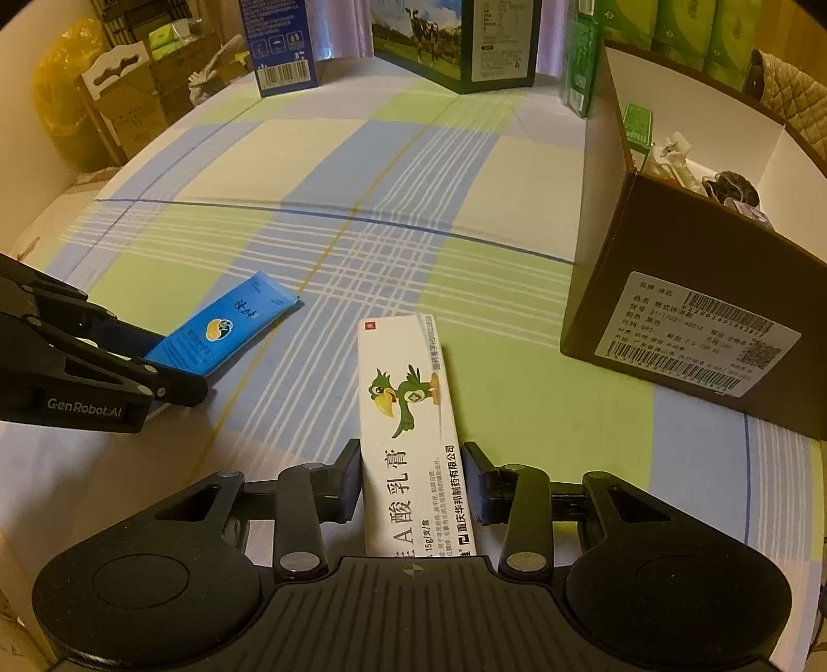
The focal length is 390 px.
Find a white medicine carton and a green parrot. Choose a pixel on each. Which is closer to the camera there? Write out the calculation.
White medicine carton: pixel (417, 512), depth: about 12.2 cm
Green parrot: pixel (412, 391), depth: about 14.9 cm
Comparison: 12.2 < 14.9
Closer to the camera: white medicine carton
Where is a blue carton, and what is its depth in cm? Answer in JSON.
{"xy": [288, 55], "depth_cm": 40.3}
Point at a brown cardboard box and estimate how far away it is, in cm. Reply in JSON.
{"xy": [733, 292], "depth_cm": 12.1}
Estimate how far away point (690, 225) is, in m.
0.110
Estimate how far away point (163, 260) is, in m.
0.273
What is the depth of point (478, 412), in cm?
19.2
